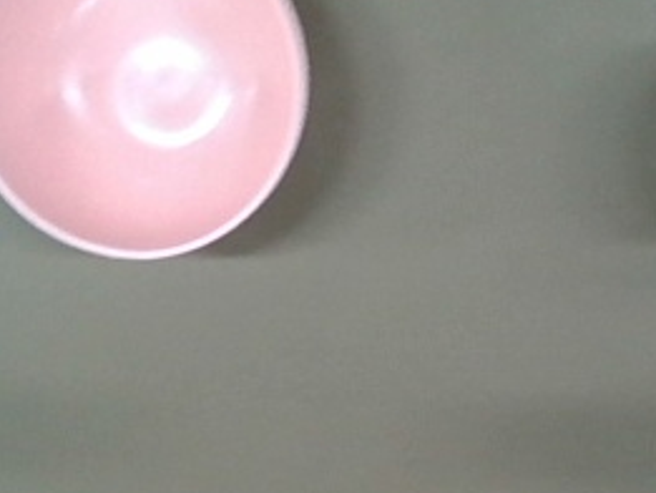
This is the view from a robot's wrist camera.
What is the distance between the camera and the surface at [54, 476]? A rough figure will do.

47cm

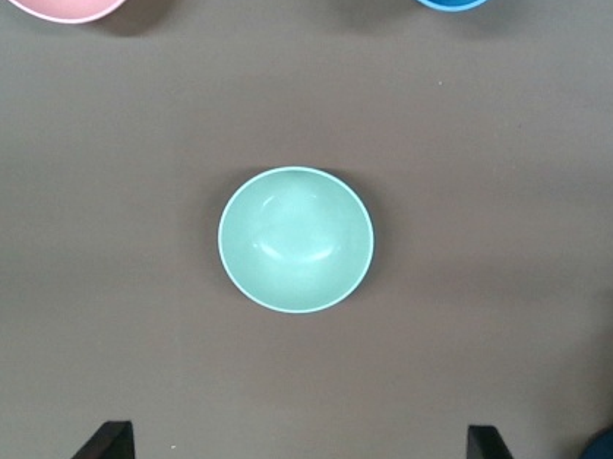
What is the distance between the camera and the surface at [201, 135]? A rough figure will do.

53cm

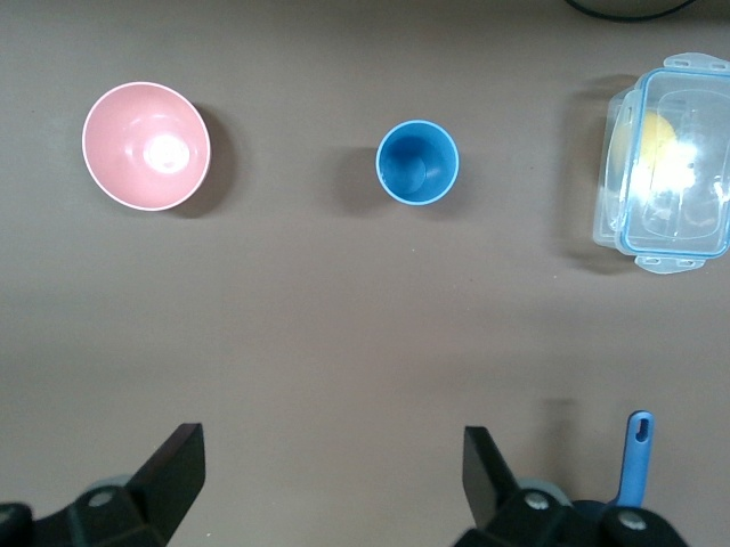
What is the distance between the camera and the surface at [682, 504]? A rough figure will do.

63cm

